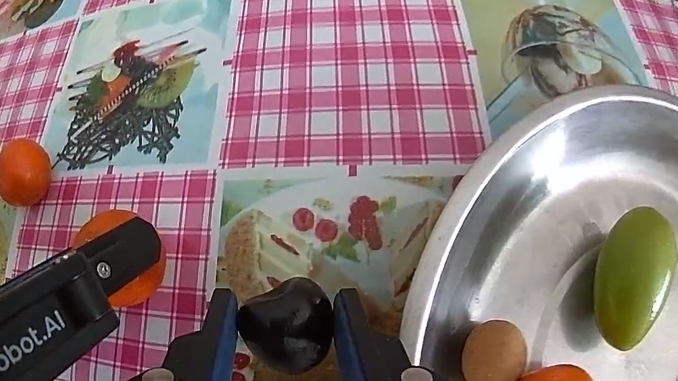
> From where this photo was taken, how far away is the silver tray at <520, 163>?
a) 5.5 inches
b) 9.1 inches
a) 5.5 inches
> From where this photo was taken, how far away is the dark plum-like fruit at <286, 325>?
a) 3.0 inches
b) 4.4 inches
c) 6.4 inches
b) 4.4 inches
> Does the dark plum-like fruit at <286, 325> surpass 0.5 inches in width?
a) No
b) Yes
b) Yes
